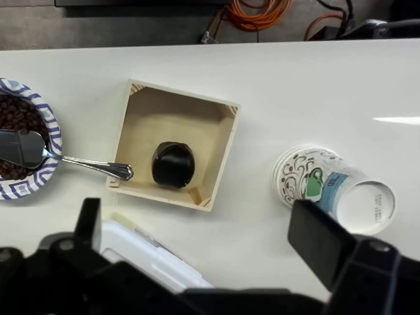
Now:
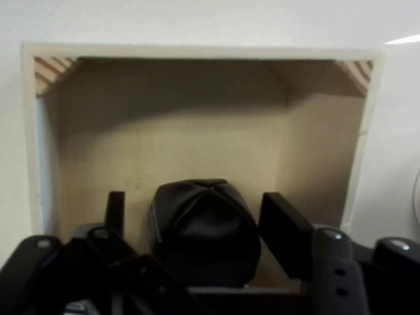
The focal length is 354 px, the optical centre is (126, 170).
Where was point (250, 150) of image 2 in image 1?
[201, 137]
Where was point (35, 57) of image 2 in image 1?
[132, 83]
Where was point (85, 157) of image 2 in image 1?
[132, 125]
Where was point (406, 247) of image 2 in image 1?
on the gripper
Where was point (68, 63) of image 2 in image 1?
[141, 87]
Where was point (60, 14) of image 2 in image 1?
[137, 67]
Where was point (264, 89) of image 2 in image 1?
[211, 113]
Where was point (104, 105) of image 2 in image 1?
[145, 105]
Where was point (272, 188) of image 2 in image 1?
[208, 156]
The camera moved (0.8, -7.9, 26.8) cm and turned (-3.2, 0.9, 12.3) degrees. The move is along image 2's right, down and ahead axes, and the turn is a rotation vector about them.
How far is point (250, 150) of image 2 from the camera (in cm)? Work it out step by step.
Match in image 1: (201, 137)
Lens distortion: small
With the camera's turn undone = (201, 137) rotated by (3.2, -0.9, -12.3) degrees = (185, 102)
Disparity in x = 185 - 250 = -65 px
Pixels from centre = 185 - 126 = 59 px
Depth = (focal length · move right - pixels from centre · move ahead) / disparity = (354 · 0.8 - 59 · 26.8) / (-65) = (283.2 - 1581.2) / (-65) = -1298 / (-65) = 20.0 cm
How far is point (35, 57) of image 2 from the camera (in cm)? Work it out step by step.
Match in image 1: (132, 83)
Lens distortion: small
With the camera's turn undone = (132, 83) rotated by (3.2, -0.9, -12.3) degrees = (105, 63)
Disparity in x = 105 - 35 = 70 px
Pixels from centre = 105 - 126 = -21 px
Depth = (focal length · move right - pixels from centre · move ahead) / disparity = (354 · 0.8 - (-21) · 26.8) / 70 = (283.2 - (-562.8)) / 70 = 846 / 70 = 12.1 cm
